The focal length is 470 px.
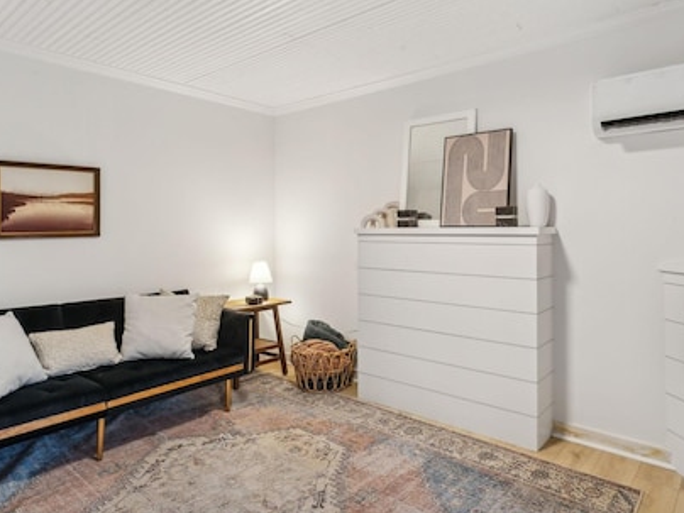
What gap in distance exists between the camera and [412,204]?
3702 mm

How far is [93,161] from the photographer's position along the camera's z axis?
3.64 m

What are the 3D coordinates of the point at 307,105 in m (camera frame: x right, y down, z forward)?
(-0.32, -1.46, 4.51)

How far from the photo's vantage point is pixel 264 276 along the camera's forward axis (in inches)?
175

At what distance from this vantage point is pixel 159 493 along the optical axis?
2.47 metres

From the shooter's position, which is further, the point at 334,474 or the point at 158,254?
the point at 158,254

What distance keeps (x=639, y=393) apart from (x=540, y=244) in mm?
1035

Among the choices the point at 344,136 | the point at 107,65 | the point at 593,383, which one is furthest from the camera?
the point at 344,136

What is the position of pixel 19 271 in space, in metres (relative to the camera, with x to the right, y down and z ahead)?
(-2.18, 0.10, 3.33)

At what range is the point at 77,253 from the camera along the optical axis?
3.60 meters

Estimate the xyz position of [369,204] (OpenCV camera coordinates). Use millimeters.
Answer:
(255, -464, 4071)

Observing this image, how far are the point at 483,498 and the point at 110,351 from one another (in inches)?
96.1

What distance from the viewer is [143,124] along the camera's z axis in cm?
390

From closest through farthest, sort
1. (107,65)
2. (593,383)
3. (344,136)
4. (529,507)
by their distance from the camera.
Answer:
1. (529,507)
2. (593,383)
3. (107,65)
4. (344,136)

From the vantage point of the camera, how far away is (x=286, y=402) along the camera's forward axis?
12.0 ft

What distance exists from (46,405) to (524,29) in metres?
3.49

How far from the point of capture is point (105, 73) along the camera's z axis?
3.64 meters

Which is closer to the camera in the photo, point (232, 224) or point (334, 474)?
point (334, 474)

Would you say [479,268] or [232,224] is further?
[232,224]

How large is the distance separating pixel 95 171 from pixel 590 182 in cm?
347

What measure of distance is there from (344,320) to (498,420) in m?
1.76

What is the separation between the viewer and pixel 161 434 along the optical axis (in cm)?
315

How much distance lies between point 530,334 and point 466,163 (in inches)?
50.2
